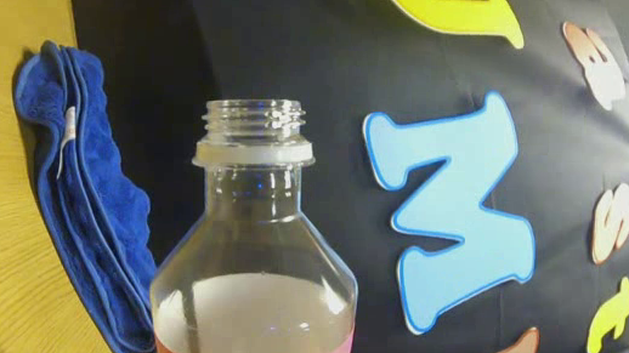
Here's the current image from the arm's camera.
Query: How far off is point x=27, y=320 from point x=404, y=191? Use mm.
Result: Roughly 513 mm.
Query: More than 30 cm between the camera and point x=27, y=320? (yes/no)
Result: No.
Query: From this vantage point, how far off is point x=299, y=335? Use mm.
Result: Roughly 84 mm.
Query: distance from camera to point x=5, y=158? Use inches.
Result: Roughly 8.7 in.
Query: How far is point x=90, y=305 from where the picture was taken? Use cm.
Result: Roughly 25.1 cm.
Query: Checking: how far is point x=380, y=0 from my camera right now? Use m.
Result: Roughly 0.581 m.
